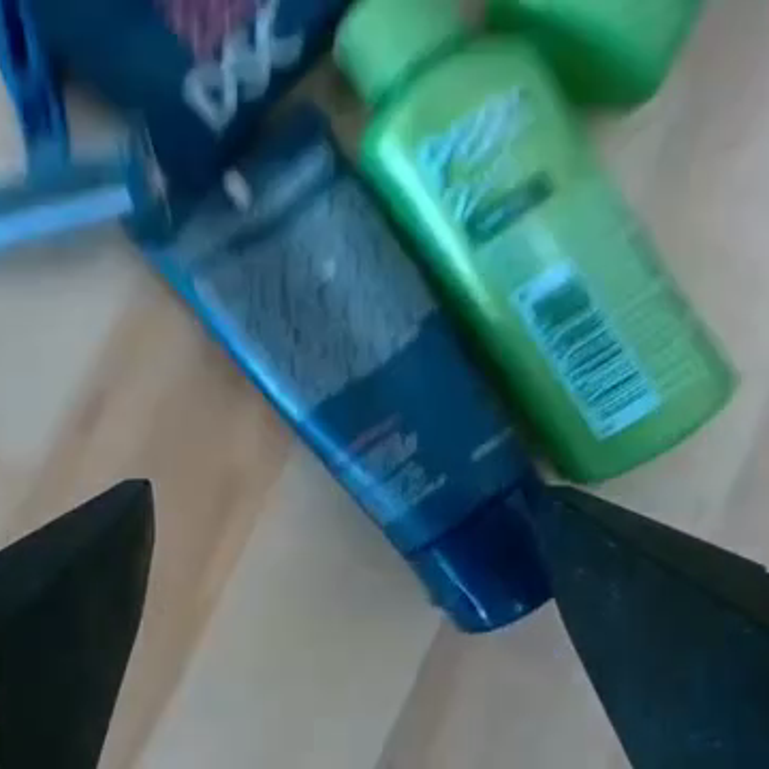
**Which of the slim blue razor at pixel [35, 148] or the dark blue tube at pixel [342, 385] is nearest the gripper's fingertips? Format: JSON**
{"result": "dark blue tube"}

